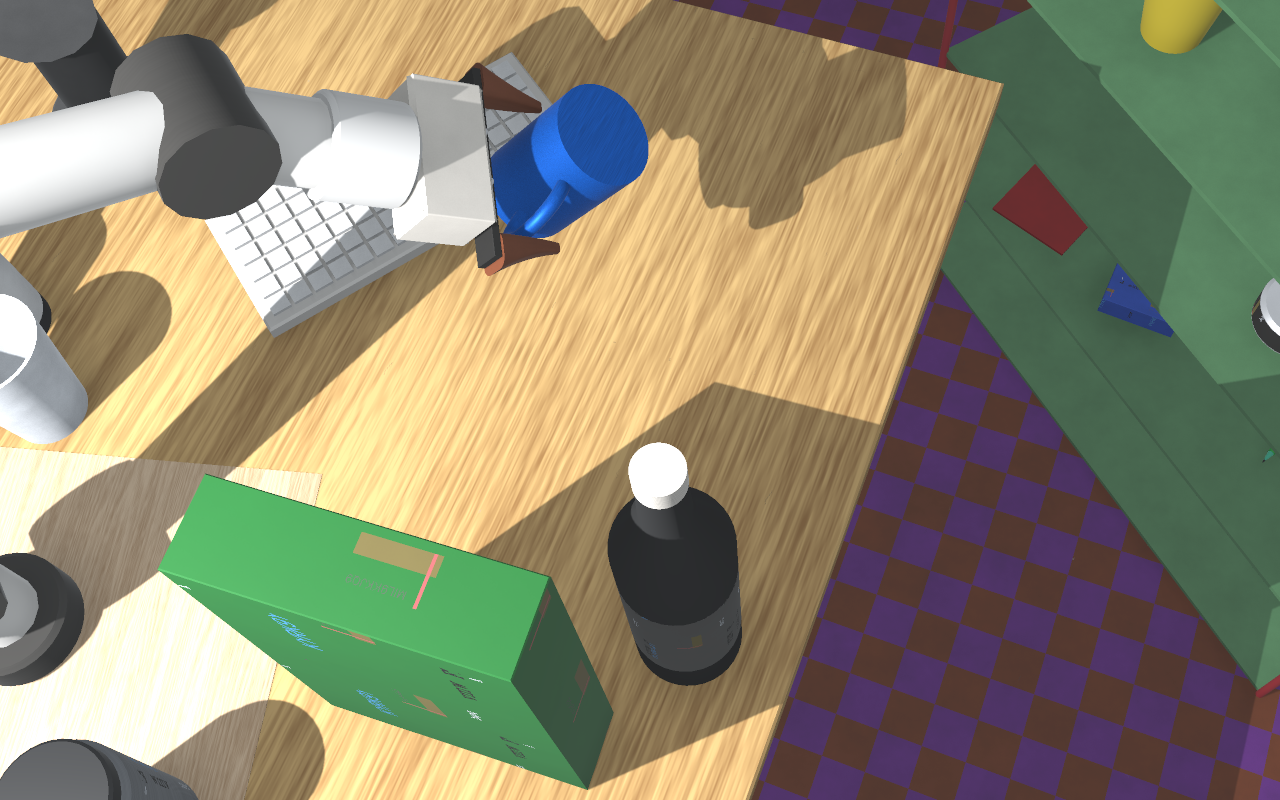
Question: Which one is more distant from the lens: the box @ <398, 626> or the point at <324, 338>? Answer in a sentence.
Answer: It's the point at <324, 338>.

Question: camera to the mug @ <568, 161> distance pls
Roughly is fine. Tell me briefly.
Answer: Maybe 85 cm.

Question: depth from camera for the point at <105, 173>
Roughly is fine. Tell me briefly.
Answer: Looks like 70 cm.

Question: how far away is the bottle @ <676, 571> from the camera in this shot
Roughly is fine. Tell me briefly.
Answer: Roughly 75 cm from the viewpoint.

